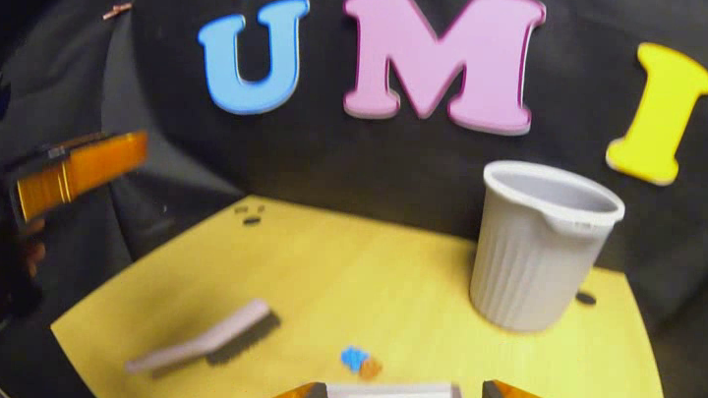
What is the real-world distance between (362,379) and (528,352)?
0.846ft

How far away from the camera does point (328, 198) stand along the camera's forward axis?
816 millimetres

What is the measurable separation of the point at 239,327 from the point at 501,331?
40.9cm

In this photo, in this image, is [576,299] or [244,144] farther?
[244,144]

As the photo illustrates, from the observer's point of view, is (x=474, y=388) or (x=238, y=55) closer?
(x=474, y=388)

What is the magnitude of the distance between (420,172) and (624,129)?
431mm

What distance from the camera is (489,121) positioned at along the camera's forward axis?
0.531 m

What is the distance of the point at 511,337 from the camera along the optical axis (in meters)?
0.403

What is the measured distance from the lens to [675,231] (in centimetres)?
39.4

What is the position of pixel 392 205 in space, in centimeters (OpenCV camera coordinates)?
(9.1, 1.8, 73.6)

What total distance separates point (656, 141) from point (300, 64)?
0.743m

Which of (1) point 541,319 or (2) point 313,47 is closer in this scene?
(1) point 541,319

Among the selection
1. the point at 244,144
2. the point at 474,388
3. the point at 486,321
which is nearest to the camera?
the point at 474,388

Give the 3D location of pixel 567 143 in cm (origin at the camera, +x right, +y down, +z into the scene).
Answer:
(38.0, -13.3, 47.4)

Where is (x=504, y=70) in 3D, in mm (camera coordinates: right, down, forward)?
(248, -271, 469)

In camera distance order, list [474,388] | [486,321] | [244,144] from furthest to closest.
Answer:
[244,144] → [486,321] → [474,388]

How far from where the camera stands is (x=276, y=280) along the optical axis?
1.964 feet

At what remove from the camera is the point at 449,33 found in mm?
479

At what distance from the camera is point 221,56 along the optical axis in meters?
0.716

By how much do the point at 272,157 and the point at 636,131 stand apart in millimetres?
840

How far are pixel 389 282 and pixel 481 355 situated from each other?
0.241m

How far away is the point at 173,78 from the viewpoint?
0.830m

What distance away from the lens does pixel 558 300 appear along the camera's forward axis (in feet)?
1.178
